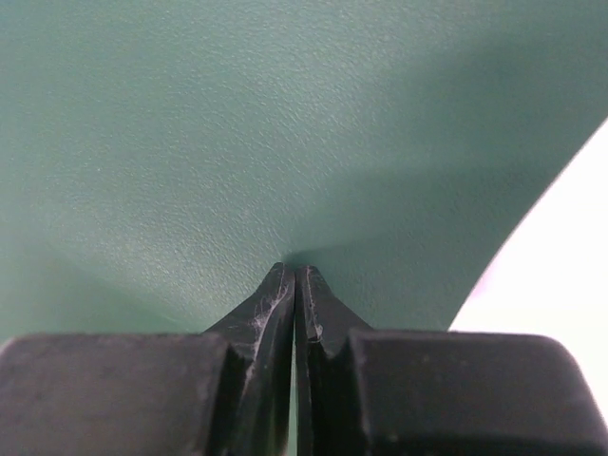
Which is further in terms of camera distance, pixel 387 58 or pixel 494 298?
pixel 494 298

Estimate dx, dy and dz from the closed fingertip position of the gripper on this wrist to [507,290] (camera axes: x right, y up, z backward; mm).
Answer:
(89, -9, -7)

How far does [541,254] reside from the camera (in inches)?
5.87

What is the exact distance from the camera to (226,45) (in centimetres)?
13.8

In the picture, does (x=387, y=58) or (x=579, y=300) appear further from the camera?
(x=579, y=300)

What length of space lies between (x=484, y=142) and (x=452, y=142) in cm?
1.2

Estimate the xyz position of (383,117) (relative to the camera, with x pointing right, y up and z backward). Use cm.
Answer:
(3.0, 3.9, -13.6)

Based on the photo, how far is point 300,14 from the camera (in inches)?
5.26

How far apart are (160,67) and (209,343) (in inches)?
5.52

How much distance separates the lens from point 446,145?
137 mm

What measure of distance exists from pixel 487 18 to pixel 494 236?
7.9cm

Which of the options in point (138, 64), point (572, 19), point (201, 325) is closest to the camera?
point (572, 19)

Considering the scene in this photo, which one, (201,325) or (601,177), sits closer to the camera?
(601,177)

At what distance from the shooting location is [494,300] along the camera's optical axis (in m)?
0.158

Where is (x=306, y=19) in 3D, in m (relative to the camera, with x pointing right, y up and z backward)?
(0.002, 0.074, -0.133)

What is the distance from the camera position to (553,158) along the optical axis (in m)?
0.136

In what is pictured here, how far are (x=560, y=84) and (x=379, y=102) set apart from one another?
0.206 ft

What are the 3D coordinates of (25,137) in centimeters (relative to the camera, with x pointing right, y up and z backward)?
(-12.2, 3.9, -16.2)

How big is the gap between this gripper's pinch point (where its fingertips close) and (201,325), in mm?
54

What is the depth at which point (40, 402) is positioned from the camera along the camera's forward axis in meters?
0.029

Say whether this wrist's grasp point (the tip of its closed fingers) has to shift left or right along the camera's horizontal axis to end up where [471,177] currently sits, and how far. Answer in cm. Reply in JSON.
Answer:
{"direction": "right", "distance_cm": 6.7}

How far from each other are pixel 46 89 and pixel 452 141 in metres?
0.166

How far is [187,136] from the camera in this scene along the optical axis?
0.148 meters

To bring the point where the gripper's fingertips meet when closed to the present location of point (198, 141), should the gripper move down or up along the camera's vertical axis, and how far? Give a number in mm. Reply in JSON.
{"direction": "up", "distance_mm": 52}

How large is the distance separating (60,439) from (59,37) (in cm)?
17.2

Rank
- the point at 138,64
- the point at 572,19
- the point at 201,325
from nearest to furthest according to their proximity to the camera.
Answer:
1. the point at 572,19
2. the point at 138,64
3. the point at 201,325

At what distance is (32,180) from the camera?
0.167 meters
